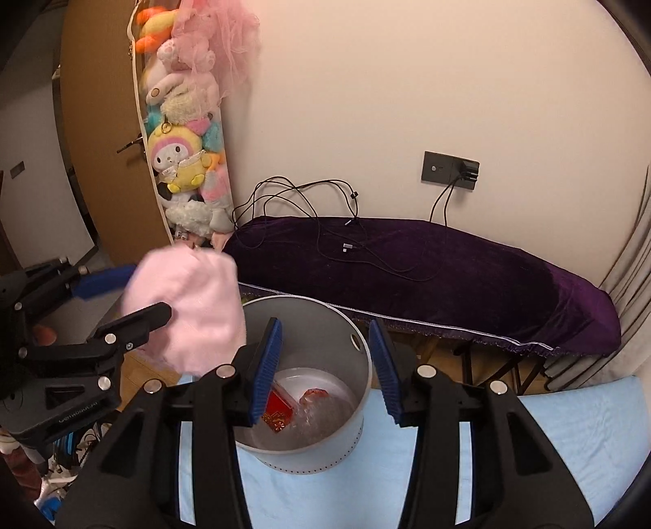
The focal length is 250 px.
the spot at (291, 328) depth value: 405 millimeters
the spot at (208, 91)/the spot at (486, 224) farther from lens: the spot at (486, 224)
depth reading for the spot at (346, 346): 360 millimeters
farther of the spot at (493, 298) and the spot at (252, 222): the spot at (252, 222)
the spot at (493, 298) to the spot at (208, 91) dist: 922 millimeters
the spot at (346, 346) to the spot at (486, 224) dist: 633 millimeters
